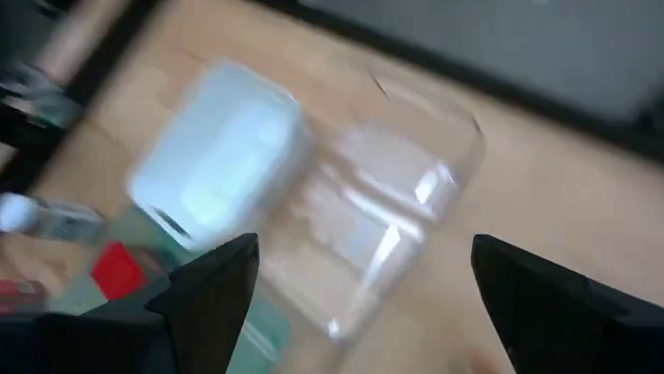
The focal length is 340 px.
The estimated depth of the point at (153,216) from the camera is 0.372 metres.
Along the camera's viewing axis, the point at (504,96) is 0.370 metres out.
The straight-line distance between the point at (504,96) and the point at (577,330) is 0.360 metres.
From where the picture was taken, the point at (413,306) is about 0.347 metres away.
